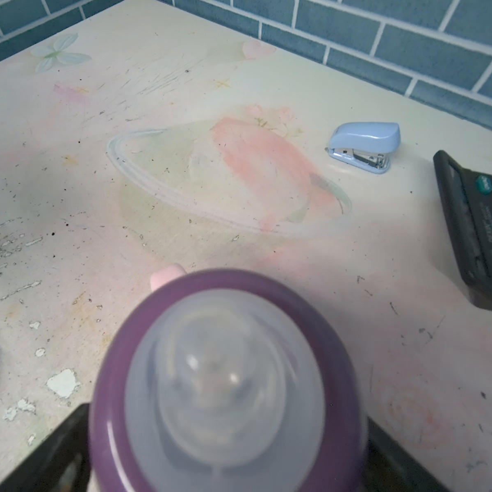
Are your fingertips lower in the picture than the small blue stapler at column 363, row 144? yes
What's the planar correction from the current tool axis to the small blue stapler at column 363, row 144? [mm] 150 right, 58 up
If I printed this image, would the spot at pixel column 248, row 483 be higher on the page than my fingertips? no
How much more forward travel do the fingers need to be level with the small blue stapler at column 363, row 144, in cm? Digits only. 22.6
